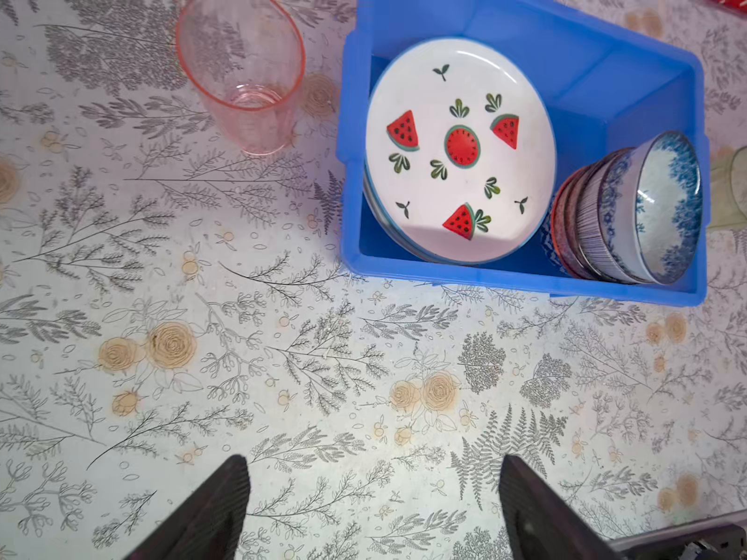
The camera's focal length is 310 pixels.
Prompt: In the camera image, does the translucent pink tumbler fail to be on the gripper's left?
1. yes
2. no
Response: 2

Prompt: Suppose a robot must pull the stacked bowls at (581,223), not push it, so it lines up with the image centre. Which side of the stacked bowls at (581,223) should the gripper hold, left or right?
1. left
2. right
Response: 1

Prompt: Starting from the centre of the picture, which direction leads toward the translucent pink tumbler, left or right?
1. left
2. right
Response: 1

